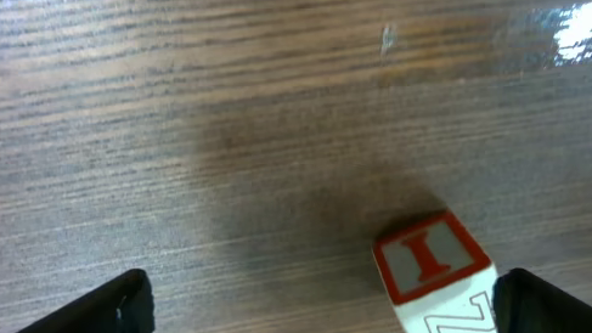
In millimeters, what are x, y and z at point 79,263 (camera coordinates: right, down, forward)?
(-67, 30, 130)

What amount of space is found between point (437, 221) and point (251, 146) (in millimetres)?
64

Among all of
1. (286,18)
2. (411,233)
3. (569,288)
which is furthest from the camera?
(569,288)

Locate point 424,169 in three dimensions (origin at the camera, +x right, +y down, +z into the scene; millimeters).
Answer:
(41, 1, 122)

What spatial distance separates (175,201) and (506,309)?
9.5 centimetres

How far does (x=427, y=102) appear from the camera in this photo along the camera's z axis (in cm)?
11.3

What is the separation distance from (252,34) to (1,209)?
89mm

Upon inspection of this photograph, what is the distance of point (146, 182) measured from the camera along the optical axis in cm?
12.0

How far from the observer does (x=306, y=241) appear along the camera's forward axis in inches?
5.15

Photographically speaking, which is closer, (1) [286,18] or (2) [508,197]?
(1) [286,18]

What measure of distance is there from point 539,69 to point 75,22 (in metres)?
0.127

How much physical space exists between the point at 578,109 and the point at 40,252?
0.566 ft

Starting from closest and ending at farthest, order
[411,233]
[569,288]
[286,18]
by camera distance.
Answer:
[286,18] → [411,233] → [569,288]

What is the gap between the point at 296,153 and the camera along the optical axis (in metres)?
0.118

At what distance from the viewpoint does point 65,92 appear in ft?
0.355

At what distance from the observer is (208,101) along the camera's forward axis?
110mm

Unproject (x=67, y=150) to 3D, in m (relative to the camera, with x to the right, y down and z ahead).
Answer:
(-0.063, -0.005, 0.115)

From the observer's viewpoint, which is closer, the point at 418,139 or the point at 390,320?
the point at 418,139

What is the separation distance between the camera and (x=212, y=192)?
0.400 ft

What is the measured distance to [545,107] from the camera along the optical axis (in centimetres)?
11.5

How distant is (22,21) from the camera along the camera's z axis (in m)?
0.101

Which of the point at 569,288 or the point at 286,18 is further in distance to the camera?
the point at 569,288

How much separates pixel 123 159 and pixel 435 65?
0.093 meters
